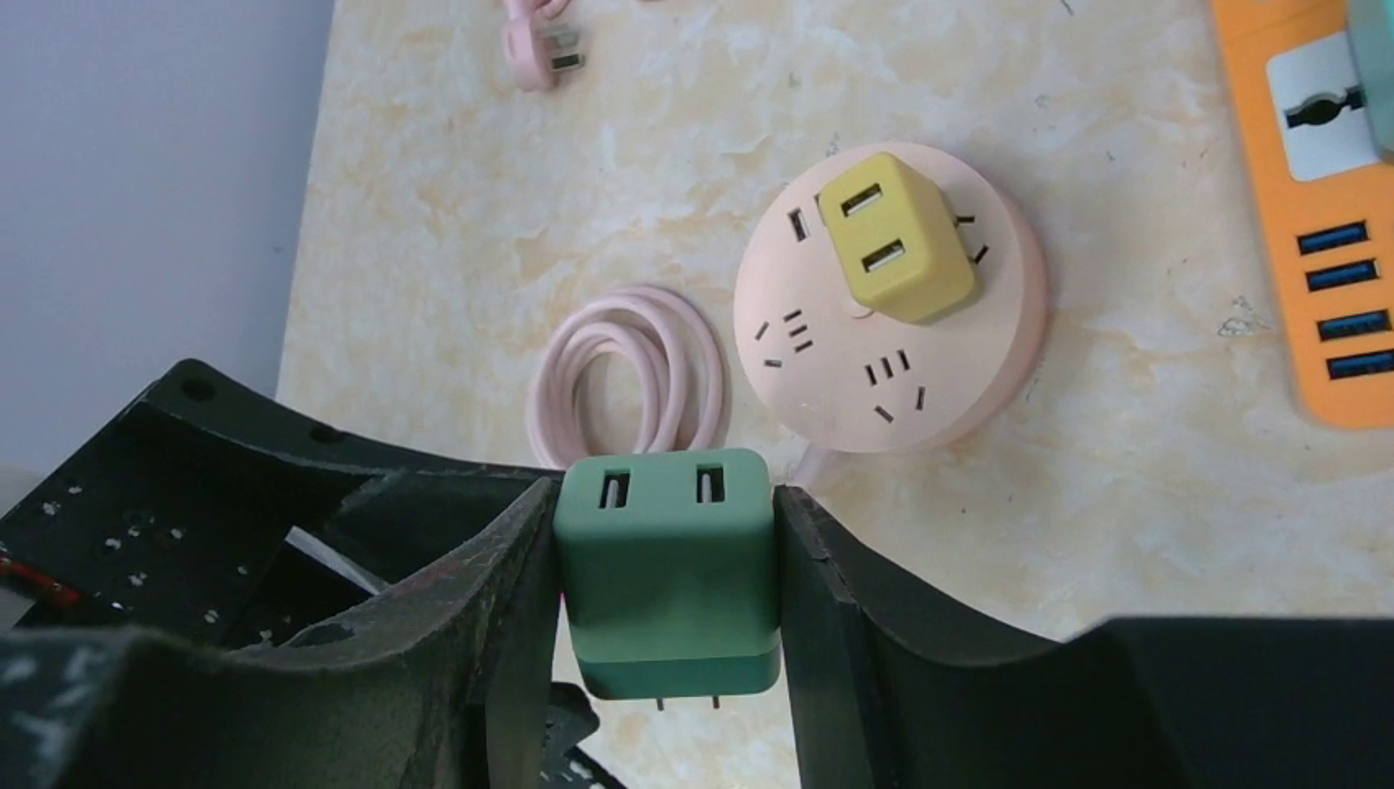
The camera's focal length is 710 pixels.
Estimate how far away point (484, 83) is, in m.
0.443
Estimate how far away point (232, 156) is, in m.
0.590
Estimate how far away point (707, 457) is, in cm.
14.0
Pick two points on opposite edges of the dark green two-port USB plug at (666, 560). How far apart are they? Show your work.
True size ≈ 4.8 cm
Opposite edges: (660, 454), (675, 696)
Size in pixels = sqrt((675 - 660)^2 + (696 - 454)^2) = 242 px
